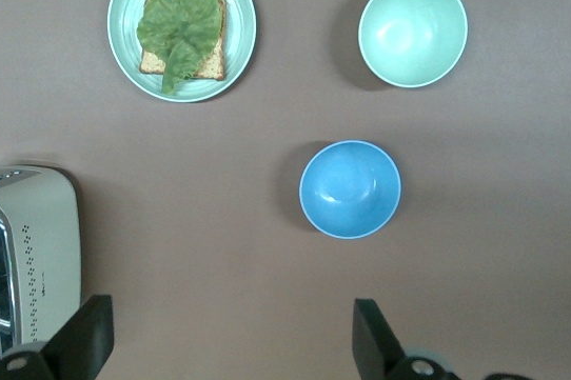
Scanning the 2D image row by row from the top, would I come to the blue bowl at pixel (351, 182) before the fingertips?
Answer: yes
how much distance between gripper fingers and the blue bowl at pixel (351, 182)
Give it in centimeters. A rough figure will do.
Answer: 45
